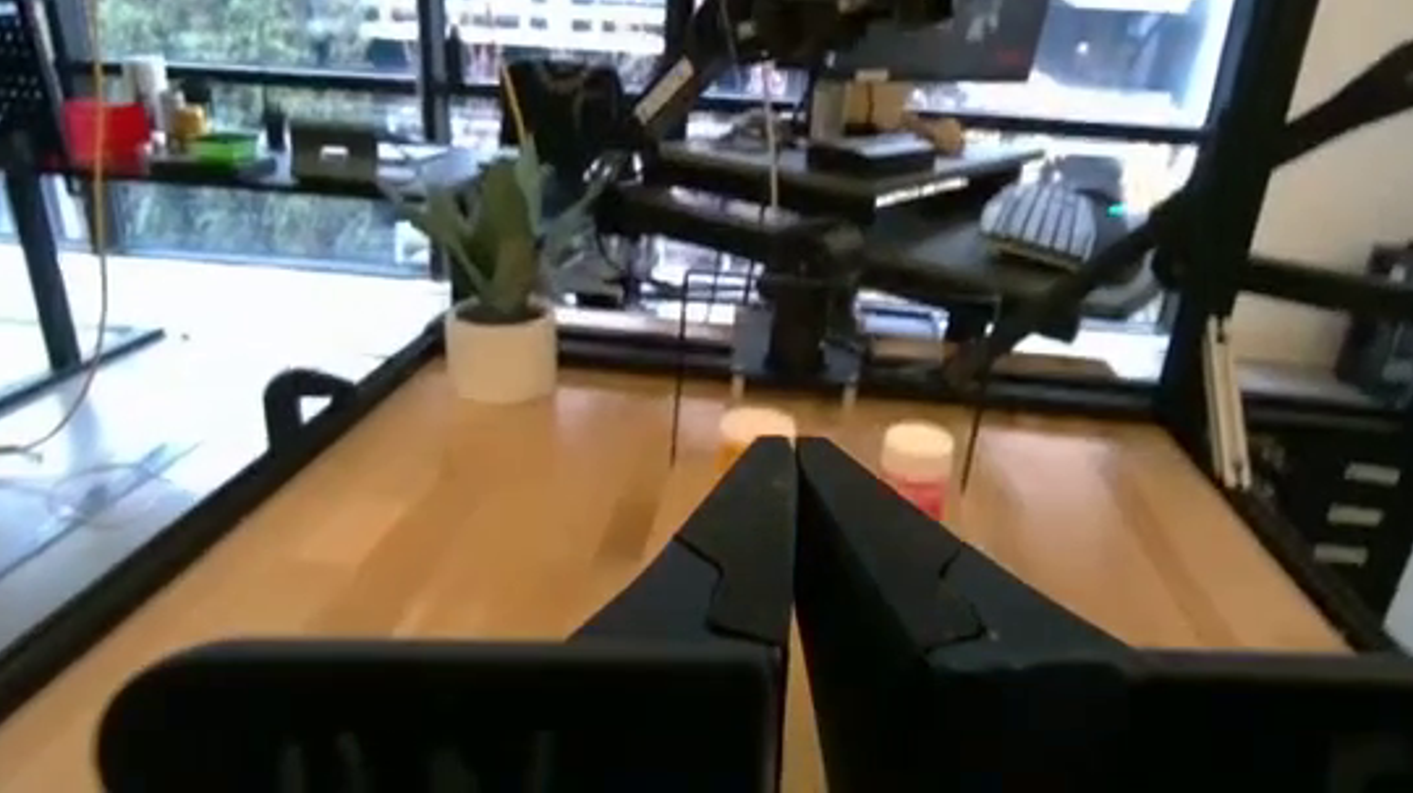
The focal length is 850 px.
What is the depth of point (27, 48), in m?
2.02
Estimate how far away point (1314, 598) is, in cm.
56.2
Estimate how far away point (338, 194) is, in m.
2.09
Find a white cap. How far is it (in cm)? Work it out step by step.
Location: (914, 456)
Opposite edges: (883, 451), (953, 451)
Size in the image = 953 - 883 = 70 px
Real size ≈ 4.0 cm
Distance = focal length * real size / size in the image = 850 * 4.0 / 70 = 48.6 cm
